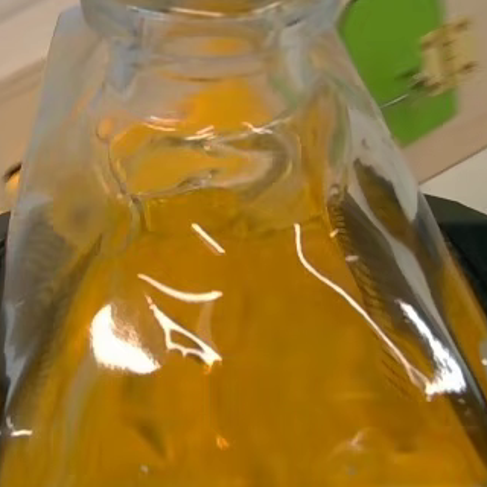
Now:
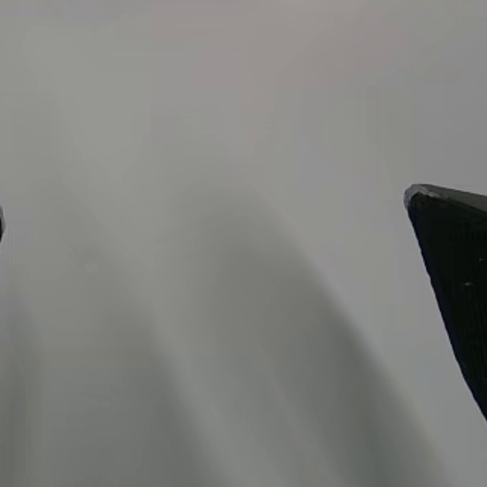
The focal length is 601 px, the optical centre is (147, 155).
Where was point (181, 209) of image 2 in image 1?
out of view
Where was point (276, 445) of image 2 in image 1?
out of view
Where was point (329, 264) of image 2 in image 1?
out of view
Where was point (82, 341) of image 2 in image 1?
out of view
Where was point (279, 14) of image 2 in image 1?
out of view
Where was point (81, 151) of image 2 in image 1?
out of view
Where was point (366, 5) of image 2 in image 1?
out of view
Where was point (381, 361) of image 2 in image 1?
out of view
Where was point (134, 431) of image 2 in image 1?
out of view
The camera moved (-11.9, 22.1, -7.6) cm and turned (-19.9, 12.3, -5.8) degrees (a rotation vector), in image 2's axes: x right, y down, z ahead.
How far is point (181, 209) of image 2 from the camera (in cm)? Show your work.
Match in image 1: out of view, so can't triangulate
Depth ~ 16.1 cm
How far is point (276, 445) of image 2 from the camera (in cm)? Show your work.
Match in image 1: out of view, so can't triangulate
Depth ~ 12.1 cm
